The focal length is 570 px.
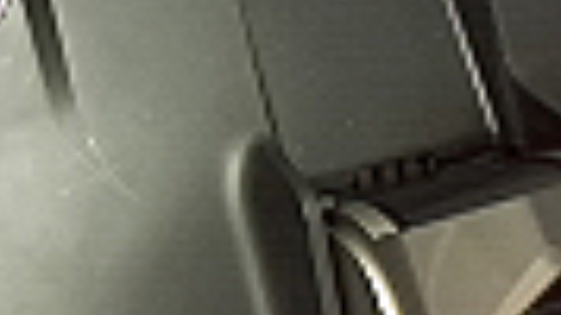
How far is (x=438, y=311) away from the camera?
29.4cm

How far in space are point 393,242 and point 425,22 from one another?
0.231 m

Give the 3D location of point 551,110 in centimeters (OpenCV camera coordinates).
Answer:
(19.4, -3.3, 45.4)

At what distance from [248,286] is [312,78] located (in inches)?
6.61

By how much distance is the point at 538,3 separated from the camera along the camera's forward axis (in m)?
0.476

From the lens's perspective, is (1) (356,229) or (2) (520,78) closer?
(1) (356,229)

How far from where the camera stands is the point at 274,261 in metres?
0.364

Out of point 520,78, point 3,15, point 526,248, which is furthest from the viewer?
point 520,78

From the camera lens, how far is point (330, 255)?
0.346m

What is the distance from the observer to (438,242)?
29.2 cm

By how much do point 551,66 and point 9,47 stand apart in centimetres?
39.5

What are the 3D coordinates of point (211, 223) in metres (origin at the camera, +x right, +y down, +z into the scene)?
(-0.045, 0.043, 0.363)

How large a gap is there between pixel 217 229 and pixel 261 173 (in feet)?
0.154

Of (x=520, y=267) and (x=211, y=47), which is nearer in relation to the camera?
(x=520, y=267)

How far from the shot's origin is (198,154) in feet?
1.204

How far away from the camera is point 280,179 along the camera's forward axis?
0.363 m

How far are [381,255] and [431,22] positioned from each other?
235mm

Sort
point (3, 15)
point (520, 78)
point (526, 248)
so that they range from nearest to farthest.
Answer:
point (526, 248)
point (3, 15)
point (520, 78)

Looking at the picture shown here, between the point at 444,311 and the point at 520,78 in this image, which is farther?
the point at 520,78

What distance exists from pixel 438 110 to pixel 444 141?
0.98 inches

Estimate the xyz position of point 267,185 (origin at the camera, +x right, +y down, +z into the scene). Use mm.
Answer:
(-9, 19, 367)

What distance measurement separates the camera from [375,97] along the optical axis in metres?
0.453

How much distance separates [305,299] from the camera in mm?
354
